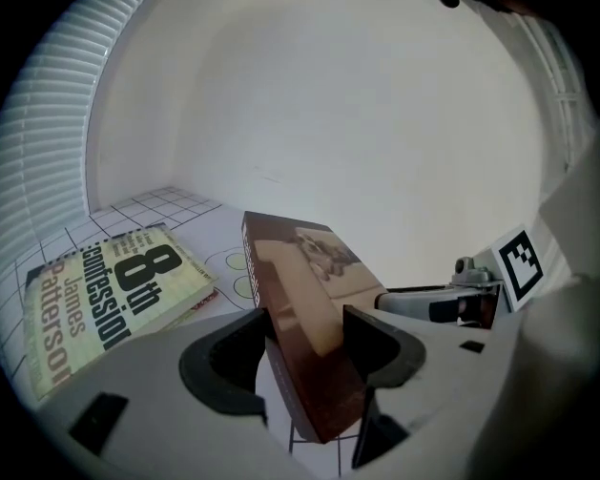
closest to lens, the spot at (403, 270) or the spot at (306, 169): spot at (306, 169)
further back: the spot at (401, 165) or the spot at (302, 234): spot at (401, 165)
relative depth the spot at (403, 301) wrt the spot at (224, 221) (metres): -0.24
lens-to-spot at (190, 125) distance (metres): 0.32
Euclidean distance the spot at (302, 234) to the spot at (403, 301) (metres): 0.12
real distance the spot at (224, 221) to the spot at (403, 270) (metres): 0.70
